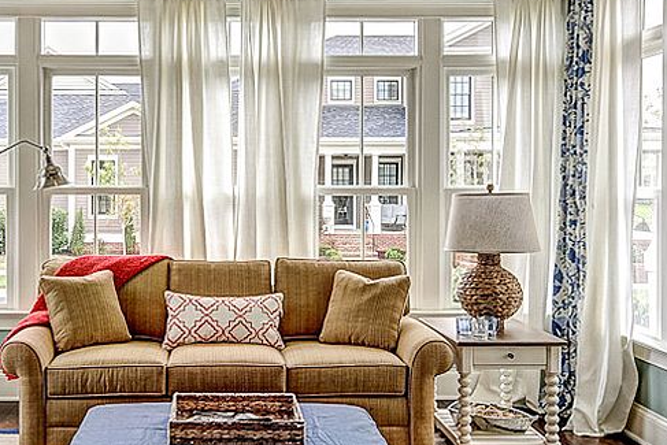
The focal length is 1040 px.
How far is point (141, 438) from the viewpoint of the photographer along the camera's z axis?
3.29 metres

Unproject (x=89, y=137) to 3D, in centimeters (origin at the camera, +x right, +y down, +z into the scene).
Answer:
(-139, -48, 590)

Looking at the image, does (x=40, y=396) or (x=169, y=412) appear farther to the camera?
(x=40, y=396)

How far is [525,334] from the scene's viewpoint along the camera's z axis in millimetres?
5017

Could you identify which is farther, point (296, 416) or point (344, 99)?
point (344, 99)

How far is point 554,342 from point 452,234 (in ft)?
2.23

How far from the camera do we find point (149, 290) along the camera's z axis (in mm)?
5209

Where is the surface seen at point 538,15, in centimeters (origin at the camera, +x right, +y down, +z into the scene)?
(110, -111, 587)

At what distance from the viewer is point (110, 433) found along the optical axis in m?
3.36

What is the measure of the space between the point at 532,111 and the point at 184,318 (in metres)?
2.24

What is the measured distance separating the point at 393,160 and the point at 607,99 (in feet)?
4.22

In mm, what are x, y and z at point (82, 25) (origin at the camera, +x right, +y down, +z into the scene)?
(-1416, -1111, 5880)

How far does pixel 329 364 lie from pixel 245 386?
384 mm

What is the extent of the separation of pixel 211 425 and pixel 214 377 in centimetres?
129

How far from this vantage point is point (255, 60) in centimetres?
572

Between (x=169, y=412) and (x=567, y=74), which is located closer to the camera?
(x=169, y=412)

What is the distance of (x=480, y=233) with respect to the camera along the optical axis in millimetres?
4893

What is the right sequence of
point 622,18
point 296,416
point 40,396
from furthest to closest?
point 622,18 → point 40,396 → point 296,416

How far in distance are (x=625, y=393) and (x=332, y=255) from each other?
1.78 m

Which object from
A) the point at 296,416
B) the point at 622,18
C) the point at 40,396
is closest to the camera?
the point at 296,416

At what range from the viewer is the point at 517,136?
586 centimetres

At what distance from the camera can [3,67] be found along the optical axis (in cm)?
582

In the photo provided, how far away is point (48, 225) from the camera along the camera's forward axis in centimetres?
584
